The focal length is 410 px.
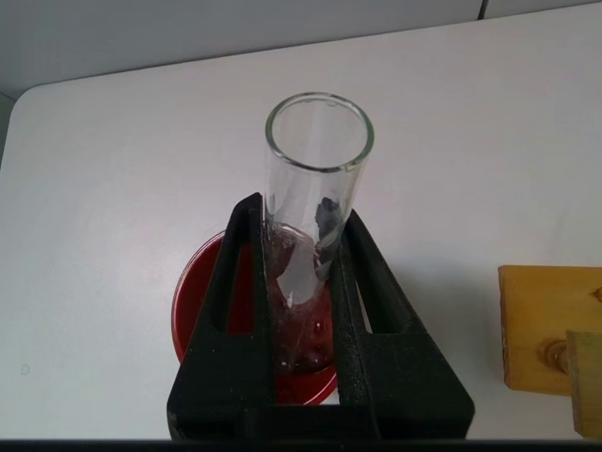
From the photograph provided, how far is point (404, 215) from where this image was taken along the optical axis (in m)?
0.259

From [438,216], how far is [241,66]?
0.593 ft

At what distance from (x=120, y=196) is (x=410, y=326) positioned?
0.279 meters

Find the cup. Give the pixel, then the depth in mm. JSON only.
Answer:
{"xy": [190, 301], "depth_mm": 183}

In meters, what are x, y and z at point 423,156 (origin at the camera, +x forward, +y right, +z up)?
(0.264, 0.077, 0.044)

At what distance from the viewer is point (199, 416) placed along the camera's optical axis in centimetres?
6.6

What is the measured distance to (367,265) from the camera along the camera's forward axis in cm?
10.4

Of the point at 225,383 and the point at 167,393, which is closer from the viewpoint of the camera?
the point at 225,383

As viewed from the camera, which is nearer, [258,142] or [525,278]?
[525,278]

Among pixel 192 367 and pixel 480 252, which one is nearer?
pixel 192 367

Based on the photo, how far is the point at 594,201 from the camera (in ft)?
0.783

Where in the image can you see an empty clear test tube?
[318,157]

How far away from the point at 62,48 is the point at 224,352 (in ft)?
1.053

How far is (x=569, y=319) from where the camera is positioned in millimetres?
216

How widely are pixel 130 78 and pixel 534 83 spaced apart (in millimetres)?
296

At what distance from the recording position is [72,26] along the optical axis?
0.269m

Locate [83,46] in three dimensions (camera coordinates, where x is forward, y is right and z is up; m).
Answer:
(0.293, -0.168, 0.139)

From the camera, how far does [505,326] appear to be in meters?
0.224

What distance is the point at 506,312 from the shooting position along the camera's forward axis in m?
0.224
